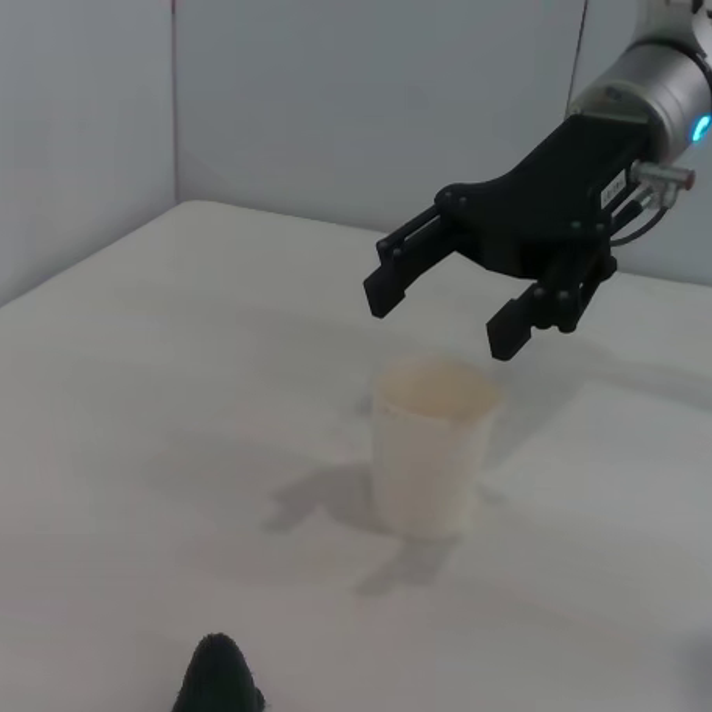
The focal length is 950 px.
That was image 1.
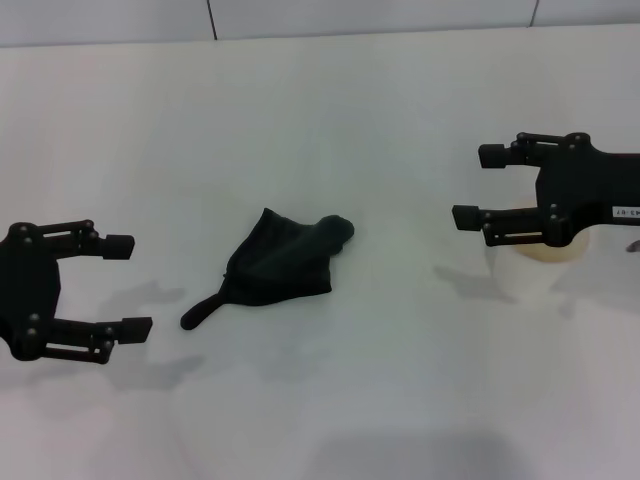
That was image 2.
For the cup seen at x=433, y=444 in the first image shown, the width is 6 centimetres.
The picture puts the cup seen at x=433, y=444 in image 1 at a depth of 48 centimetres.
